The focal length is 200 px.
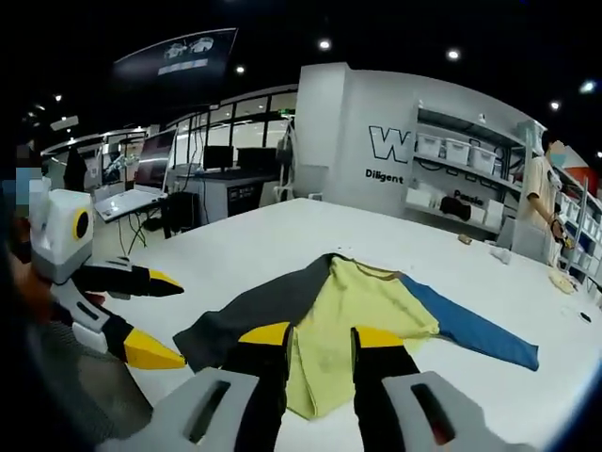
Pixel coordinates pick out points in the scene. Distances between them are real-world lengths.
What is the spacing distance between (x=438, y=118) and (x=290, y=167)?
200.7cm

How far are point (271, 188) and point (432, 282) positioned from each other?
236.2 centimetres

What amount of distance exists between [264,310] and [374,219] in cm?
78.0

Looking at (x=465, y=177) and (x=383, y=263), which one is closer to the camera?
(x=383, y=263)

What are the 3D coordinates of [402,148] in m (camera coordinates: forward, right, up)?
(2.244, 1.174, 1.161)

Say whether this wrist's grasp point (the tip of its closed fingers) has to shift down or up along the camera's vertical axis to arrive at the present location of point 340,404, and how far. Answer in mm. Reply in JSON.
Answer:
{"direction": "down", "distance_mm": 142}

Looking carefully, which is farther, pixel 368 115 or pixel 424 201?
pixel 368 115

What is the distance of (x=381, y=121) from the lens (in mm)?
2242

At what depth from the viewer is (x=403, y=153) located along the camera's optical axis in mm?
2255

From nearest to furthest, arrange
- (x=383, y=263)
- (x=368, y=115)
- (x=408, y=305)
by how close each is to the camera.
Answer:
(x=408, y=305) < (x=383, y=263) < (x=368, y=115)

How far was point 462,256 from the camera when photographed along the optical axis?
621 mm

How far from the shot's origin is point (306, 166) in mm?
2405

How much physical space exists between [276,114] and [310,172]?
1.882 m

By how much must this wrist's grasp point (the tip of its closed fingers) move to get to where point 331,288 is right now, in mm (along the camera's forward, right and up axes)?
(264, 27, -50)

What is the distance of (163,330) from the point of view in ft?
0.736

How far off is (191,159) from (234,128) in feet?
5.832

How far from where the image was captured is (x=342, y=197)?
9.149ft

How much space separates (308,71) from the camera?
7.017 ft

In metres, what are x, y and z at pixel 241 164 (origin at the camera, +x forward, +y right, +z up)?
(3.486, -1.382, 1.396)

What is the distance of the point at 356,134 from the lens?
7.985 ft

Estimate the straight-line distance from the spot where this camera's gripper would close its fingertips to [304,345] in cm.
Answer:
15.9

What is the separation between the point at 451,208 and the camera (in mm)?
1708

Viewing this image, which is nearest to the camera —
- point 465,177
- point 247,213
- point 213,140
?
point 247,213

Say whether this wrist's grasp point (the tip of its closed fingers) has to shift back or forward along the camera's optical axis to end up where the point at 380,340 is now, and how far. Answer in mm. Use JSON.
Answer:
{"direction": "back", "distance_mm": 43}

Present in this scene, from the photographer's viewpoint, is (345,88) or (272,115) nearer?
(345,88)

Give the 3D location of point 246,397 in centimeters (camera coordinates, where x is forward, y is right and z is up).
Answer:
(4.2, -2.0, -4.8)

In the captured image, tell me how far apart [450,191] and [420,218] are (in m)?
0.588
